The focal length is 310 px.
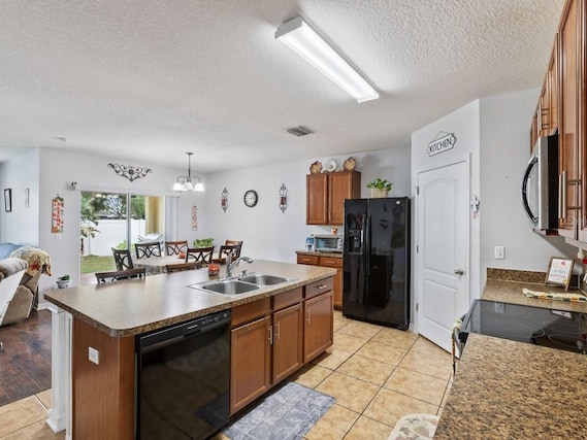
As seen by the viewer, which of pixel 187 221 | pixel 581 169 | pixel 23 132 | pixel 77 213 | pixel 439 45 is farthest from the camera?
pixel 187 221

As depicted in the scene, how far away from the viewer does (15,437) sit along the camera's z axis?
79.5 inches

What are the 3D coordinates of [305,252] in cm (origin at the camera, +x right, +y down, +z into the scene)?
(20, 55, 513)

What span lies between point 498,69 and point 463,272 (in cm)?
183

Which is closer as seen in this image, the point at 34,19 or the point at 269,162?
the point at 34,19

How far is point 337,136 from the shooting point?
4170 millimetres

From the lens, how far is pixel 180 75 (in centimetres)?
241

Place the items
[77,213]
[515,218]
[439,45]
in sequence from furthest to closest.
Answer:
[77,213] > [515,218] > [439,45]

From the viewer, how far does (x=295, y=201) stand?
5.88 m

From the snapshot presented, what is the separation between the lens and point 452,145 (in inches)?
128

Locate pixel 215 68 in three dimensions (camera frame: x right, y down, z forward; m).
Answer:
(-0.58, -1.13, 2.30)

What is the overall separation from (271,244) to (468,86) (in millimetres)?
4405

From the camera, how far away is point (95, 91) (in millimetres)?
2681

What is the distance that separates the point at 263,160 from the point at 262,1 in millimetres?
4220

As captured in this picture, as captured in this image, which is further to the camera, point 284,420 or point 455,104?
point 455,104

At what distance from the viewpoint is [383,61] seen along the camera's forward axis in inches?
87.7

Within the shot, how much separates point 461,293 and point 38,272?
5.36 m

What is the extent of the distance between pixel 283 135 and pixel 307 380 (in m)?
2.92

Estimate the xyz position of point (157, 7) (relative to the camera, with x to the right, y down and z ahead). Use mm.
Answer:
(-726, -1132, 1644)

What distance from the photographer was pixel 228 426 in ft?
7.07

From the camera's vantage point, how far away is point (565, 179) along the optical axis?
1.16 meters

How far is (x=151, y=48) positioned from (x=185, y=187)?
2.89 meters

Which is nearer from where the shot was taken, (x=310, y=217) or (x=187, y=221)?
(x=310, y=217)
